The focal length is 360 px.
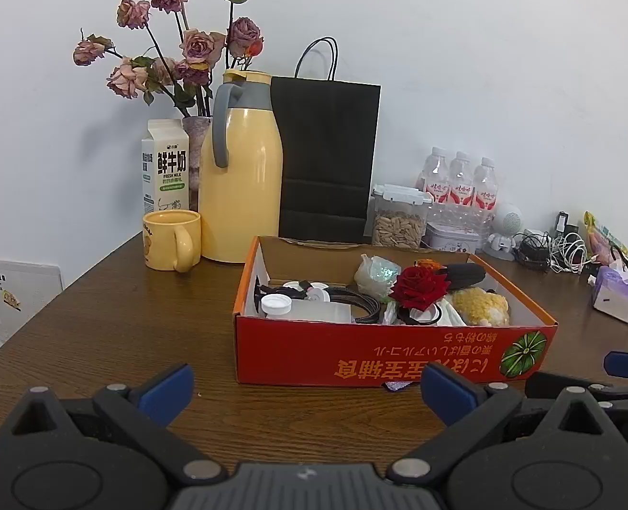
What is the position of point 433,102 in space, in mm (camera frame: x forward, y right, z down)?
(724, 269, -347)

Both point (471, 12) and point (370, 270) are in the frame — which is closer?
point (370, 270)

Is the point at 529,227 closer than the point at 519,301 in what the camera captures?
No

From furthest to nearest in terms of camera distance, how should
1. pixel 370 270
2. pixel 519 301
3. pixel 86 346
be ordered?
pixel 370 270, pixel 519 301, pixel 86 346

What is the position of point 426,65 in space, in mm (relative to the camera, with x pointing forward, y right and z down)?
(696, 254, -431)

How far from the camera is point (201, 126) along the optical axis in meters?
0.614

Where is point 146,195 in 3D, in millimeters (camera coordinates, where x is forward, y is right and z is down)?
(625, -319, -117)

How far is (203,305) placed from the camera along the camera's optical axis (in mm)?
430

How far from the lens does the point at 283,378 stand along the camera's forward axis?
29.6cm

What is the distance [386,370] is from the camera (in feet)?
0.983

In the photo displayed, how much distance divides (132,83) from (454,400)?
2.047 ft

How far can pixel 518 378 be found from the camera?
1.067ft

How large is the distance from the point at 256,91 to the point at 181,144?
183 mm

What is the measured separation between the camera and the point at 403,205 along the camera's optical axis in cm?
66.4

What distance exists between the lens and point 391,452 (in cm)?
23.7

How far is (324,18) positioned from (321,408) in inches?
29.77

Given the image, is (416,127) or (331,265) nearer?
(331,265)

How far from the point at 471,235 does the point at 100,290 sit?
2.238ft

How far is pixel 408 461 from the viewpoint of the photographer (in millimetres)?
59

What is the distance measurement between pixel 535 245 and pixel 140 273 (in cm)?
84.5

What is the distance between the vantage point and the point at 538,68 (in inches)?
26.80

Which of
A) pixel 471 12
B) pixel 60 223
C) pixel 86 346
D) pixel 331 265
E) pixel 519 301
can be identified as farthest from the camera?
pixel 60 223

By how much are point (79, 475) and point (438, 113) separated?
0.843 metres
